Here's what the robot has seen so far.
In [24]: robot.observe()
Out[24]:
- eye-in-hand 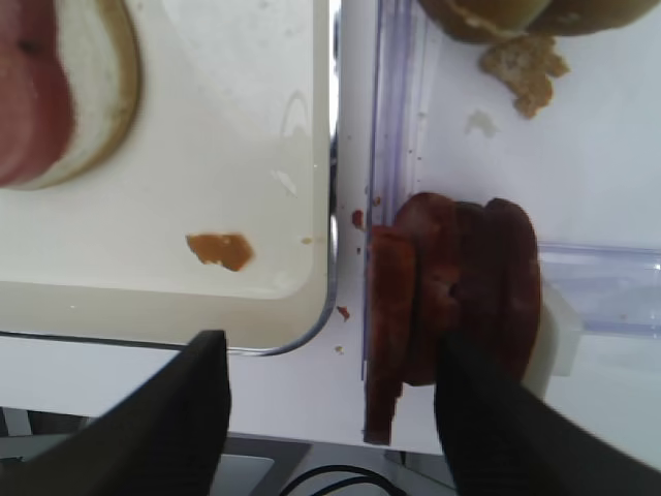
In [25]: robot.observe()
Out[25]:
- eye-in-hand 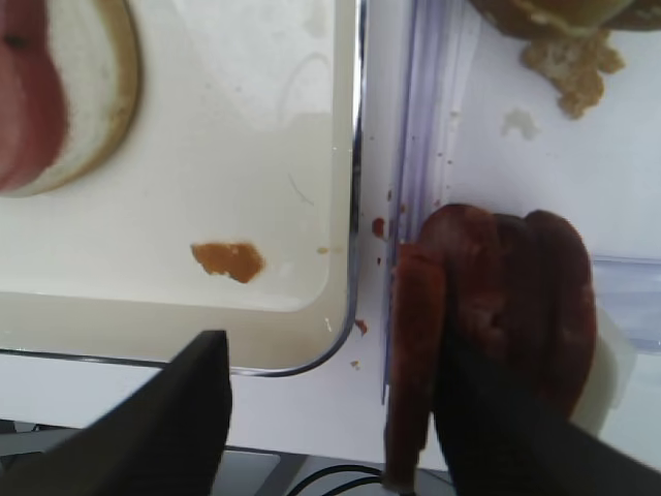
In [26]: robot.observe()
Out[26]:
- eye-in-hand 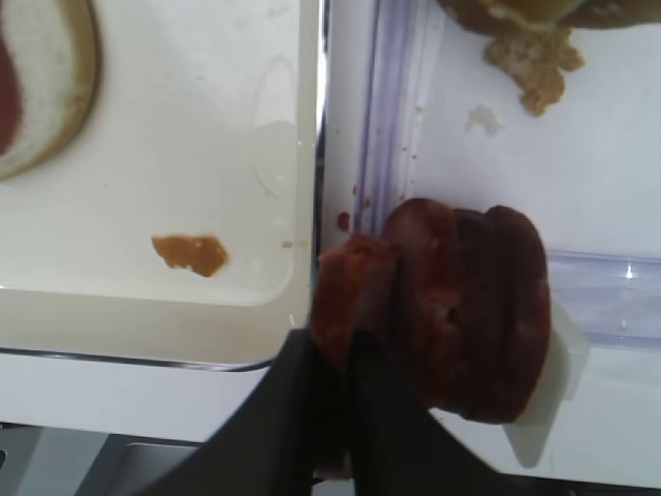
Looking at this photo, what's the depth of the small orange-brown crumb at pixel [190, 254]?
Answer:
179 mm
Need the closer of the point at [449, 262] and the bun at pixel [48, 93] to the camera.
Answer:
The point at [449, 262]
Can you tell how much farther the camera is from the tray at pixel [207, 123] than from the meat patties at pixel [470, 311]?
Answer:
42 mm
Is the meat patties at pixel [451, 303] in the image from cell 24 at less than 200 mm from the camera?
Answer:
Yes
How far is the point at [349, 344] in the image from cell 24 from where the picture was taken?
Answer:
211 mm
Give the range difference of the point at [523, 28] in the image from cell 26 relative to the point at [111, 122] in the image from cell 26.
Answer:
-74 mm
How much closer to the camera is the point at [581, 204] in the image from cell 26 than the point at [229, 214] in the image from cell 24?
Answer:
29 mm
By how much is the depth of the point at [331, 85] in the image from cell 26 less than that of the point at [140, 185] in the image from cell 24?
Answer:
37 mm
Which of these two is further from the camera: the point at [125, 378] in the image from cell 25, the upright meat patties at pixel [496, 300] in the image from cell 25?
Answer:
The point at [125, 378] in the image from cell 25
